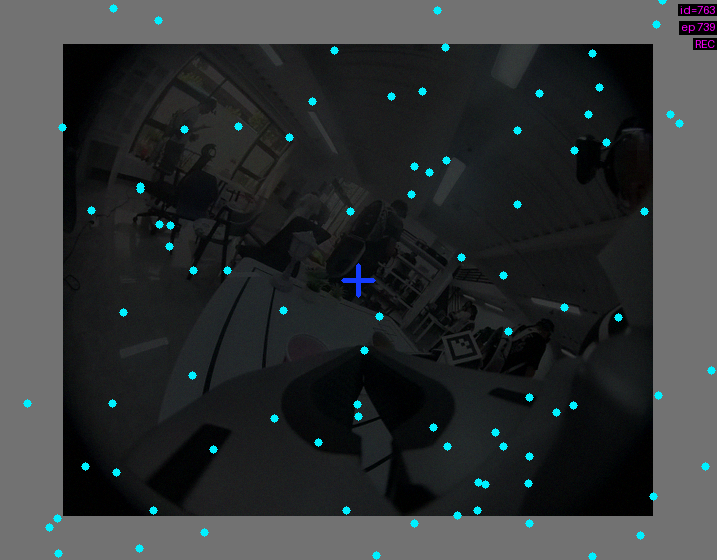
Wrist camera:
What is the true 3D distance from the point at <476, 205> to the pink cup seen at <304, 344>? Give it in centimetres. Close to 306.1 cm.
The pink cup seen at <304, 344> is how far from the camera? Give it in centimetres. That's 21.4 cm.
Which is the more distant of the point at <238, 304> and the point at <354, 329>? It's the point at <354, 329>.
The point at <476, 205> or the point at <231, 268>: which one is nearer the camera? The point at <231, 268> is closest.
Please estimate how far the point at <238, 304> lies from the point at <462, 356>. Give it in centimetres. Approximately 45.6 cm.
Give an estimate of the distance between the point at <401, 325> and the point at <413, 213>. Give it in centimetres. 317.5 cm
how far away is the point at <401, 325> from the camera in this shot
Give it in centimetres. Somewhere near 358.4 cm.
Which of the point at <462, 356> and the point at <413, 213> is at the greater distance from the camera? The point at <413, 213> lies farther out.
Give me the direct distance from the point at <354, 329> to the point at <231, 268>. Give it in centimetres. Looks like 148.0 cm.
